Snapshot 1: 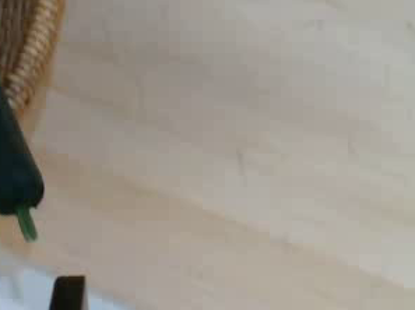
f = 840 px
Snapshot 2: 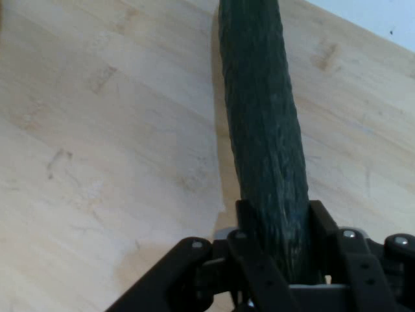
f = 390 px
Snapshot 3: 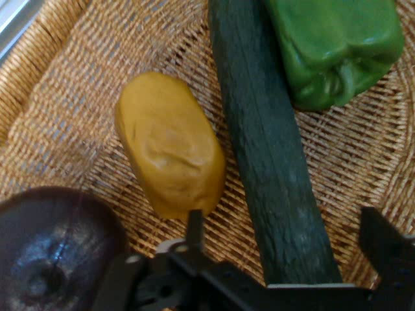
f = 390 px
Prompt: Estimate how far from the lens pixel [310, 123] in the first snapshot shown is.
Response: 353 mm

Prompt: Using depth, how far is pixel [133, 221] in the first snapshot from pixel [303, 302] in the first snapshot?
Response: 75 mm

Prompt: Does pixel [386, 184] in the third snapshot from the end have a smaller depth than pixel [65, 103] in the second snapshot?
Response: no

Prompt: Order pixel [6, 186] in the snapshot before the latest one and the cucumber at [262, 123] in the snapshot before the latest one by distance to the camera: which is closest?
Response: the cucumber at [262, 123] in the snapshot before the latest one

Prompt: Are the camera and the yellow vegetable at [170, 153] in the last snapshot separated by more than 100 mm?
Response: yes

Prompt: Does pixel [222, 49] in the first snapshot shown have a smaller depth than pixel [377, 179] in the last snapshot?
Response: no

